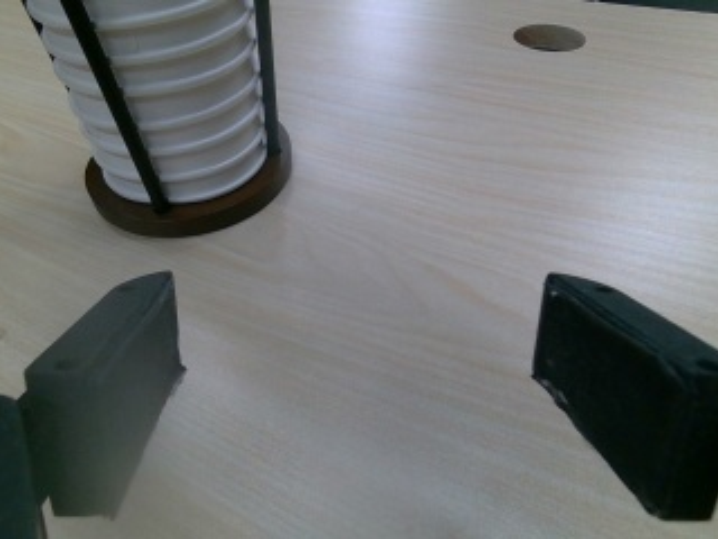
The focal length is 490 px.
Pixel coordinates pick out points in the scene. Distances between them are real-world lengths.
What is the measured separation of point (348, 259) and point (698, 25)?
0.345 meters

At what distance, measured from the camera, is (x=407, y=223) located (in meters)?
0.230

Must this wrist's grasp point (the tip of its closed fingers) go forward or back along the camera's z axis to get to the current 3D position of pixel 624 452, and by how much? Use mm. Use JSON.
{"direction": "back", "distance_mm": 31}

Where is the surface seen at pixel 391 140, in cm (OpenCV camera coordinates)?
(1.8, -7.3, 27.7)

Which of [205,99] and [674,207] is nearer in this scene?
[205,99]

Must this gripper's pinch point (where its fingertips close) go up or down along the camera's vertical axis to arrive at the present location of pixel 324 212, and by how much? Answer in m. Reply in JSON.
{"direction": "up", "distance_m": 0.034}

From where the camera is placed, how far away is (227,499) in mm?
145

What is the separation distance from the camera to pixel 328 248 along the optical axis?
0.219m

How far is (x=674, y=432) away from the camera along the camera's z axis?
7.3 cm

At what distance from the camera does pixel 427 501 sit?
0.147 m

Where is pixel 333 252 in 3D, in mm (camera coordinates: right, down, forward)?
(-12, -7, 217)

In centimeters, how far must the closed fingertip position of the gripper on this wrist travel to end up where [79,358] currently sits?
6.1

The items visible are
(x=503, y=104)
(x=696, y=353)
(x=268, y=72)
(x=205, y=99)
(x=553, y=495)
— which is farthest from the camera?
(x=503, y=104)

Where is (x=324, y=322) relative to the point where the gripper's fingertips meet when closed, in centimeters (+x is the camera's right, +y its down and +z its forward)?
(-1.2, 1.4, 7.8)

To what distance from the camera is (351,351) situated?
0.596 feet

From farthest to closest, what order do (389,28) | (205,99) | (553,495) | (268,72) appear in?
(389,28)
(268,72)
(205,99)
(553,495)

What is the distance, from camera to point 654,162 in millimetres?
262

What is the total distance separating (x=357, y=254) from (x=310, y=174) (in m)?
0.064

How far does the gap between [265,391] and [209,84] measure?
0.122 metres

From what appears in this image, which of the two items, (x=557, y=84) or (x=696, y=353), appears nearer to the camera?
(x=696, y=353)

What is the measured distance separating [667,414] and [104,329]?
0.083 metres

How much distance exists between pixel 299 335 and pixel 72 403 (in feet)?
0.414

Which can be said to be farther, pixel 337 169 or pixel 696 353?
pixel 337 169

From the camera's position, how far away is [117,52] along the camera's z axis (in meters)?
0.168

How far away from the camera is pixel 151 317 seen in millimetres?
79

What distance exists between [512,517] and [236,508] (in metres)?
0.081

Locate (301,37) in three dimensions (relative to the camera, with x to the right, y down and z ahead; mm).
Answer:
(-45, -181, 377)
